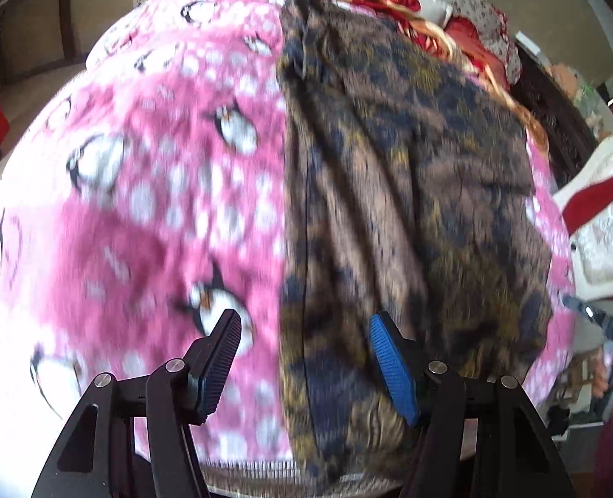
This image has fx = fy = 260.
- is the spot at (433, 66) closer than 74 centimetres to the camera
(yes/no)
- Yes.
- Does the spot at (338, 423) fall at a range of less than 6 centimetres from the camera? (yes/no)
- No.
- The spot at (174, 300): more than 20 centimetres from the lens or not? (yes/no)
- No.
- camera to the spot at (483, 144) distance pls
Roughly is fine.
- Maybe 29 centimetres.
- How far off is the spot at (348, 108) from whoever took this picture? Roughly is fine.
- Close to 23 centimetres.
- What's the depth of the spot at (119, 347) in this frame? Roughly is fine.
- Its depth is about 11 centimetres.
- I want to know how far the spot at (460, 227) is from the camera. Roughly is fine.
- 24 centimetres.
